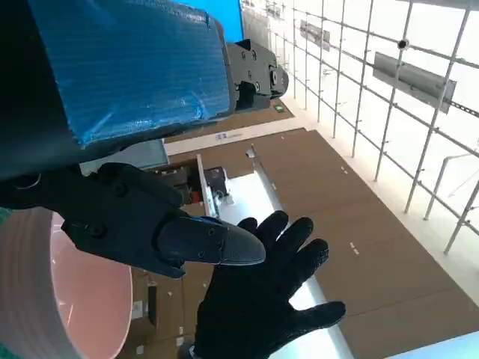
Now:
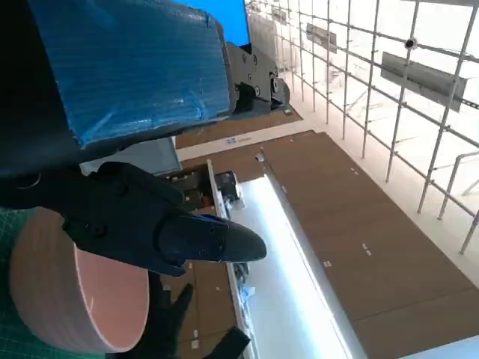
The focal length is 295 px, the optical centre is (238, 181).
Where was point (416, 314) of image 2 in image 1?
[401, 313]
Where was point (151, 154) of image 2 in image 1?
[138, 147]
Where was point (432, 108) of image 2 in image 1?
[422, 109]
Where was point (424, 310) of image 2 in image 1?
[409, 309]
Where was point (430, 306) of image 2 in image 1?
[415, 305]
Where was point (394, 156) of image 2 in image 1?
[384, 156]
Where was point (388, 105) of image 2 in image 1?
[379, 105]
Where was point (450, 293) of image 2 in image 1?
[434, 292]
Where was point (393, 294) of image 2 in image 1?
[379, 293]
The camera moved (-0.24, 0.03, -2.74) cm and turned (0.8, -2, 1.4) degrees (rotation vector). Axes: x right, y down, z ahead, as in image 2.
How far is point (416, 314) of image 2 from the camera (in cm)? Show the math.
In image 1: (401, 313)
Lens distortion: small
Corrected for the turn = (401, 313) rotated by (-0.8, 2, -1.4) degrees = (419, 316)
Shift in x = 419 - 416 = 3 px, too small to triangulate
Estimated depth ≈ 190.7 cm
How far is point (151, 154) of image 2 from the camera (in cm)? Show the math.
In image 1: (138, 147)
Lens distortion: small
Corrected for the turn = (138, 147) rotated by (-0.8, 2, -1.4) degrees = (149, 154)
Shift in x = 149 - 151 = -2 px, too small to triangulate
Estimated depth ≈ 114.1 cm
